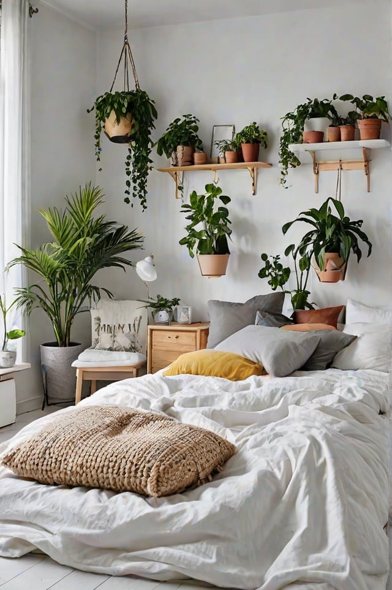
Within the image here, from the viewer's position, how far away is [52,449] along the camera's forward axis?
2082 millimetres

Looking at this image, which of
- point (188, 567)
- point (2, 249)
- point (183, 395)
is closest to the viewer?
point (188, 567)

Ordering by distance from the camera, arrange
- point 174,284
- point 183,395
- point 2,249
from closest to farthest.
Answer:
point 183,395
point 2,249
point 174,284

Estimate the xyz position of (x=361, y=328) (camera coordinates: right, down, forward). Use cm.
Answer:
(98, 20, 365)

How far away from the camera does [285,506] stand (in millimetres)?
1859

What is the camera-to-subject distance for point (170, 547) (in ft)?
5.97

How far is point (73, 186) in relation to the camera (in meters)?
4.83

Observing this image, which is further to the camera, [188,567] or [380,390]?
[380,390]

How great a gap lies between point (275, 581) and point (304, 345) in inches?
70.9

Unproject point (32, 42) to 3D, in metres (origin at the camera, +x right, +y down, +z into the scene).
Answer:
(-1.16, -1.79, 4.35)

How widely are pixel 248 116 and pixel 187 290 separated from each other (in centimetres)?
139

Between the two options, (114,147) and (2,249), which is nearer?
(2,249)

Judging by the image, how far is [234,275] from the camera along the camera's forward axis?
184 inches

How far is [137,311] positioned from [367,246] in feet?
5.64

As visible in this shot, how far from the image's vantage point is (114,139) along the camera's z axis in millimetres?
4527

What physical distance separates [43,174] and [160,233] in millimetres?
1002

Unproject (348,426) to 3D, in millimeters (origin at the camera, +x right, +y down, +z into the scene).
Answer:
(577, 499, 2326)

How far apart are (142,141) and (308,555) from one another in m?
3.47

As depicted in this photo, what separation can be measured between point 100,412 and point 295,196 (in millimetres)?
2644

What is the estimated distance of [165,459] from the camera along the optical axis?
1932mm

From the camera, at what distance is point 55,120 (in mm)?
4613

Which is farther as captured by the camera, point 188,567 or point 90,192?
point 90,192

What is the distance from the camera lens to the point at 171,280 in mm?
4891
